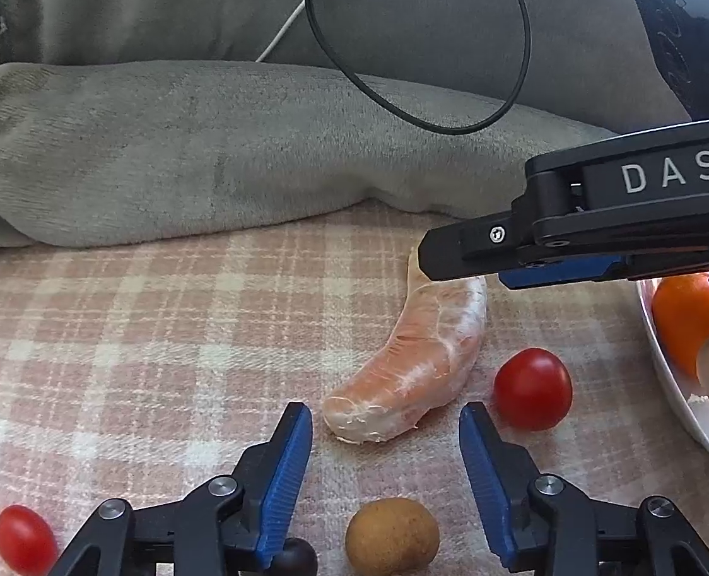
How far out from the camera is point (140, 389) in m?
0.12

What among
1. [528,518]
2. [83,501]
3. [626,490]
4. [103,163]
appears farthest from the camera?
[103,163]

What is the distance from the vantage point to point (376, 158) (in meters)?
0.16

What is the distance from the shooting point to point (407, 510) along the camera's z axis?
94mm

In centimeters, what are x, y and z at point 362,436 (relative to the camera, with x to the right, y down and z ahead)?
(0.2, 4.9, 12.2)

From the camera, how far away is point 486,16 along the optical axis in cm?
15.3

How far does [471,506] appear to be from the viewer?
0.381 ft

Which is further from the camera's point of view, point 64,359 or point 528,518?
point 64,359

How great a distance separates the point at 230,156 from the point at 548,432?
7.07 inches

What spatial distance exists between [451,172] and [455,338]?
7.6cm

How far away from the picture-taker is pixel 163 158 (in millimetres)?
152

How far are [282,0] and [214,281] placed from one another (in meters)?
0.14

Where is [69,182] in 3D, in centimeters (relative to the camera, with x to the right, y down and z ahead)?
(-13.3, -5.0, 13.9)

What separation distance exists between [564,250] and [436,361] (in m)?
0.07

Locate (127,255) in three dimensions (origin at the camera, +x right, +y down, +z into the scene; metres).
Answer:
(-0.110, -0.017, 0.164)

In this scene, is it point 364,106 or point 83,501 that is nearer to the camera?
point 83,501

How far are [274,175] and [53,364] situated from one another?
0.12m

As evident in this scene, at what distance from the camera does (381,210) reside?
21.2 centimetres

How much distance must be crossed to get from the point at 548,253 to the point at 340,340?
0.302 feet

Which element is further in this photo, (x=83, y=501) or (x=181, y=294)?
(x=181, y=294)

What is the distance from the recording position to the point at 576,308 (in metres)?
0.19

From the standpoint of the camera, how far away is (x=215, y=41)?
158 mm

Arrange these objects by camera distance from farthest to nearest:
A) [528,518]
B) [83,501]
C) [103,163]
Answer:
[103,163], [83,501], [528,518]
